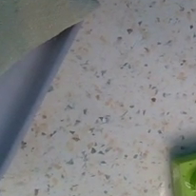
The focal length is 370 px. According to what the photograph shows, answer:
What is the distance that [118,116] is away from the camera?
191 mm

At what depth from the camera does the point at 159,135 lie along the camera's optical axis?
19.8 centimetres

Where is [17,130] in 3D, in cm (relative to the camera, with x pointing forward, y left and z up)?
(17.4, 3.4, -1.4)

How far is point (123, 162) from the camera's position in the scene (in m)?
0.19

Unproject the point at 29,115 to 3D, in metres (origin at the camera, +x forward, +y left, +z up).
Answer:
(0.175, 0.030, -0.007)

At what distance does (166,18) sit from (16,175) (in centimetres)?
10.5

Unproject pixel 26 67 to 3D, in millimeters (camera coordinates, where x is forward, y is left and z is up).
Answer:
(169, 31, 14)

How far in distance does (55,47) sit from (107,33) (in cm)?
2.7

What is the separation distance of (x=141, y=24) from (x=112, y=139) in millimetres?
60

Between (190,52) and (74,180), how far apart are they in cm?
8.9

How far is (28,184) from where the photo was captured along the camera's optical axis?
18.2 cm

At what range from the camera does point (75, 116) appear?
0.606ft

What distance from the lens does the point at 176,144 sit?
201 mm

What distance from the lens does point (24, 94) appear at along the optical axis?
0.562ft

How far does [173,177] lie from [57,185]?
59 millimetres

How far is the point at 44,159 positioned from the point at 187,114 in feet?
0.25

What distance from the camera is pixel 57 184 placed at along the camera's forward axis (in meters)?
0.19

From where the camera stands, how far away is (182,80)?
19.8cm
